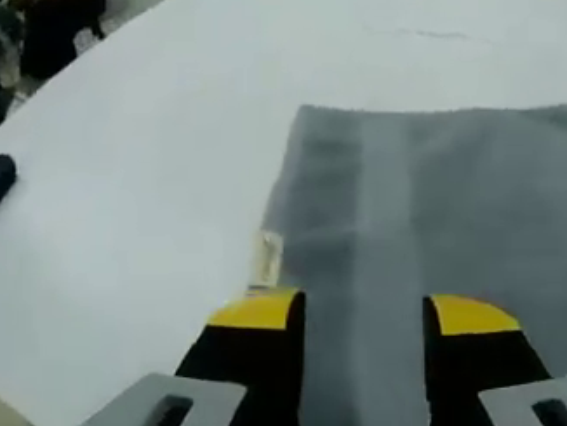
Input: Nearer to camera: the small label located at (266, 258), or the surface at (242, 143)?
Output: The small label located at (266, 258) is closer.
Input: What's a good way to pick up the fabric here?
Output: Pinch an edge or corner and lift gently.
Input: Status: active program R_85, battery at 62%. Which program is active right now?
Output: The active program is R_85.
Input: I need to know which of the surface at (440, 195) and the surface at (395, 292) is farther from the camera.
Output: The surface at (440, 195) is the farther one.
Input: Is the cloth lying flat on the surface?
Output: Yes, it's spread out flat.
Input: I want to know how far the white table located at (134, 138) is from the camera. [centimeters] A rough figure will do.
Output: That's 36 cm.
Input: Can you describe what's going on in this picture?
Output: A gripper with black and yellow fingers is positioned over a grey cloth with a lighter stripe, which lies on a white table. The cloth has a small pale tag on its left edge, and some dark, cluttered shapes show beyond the table at the upper left.
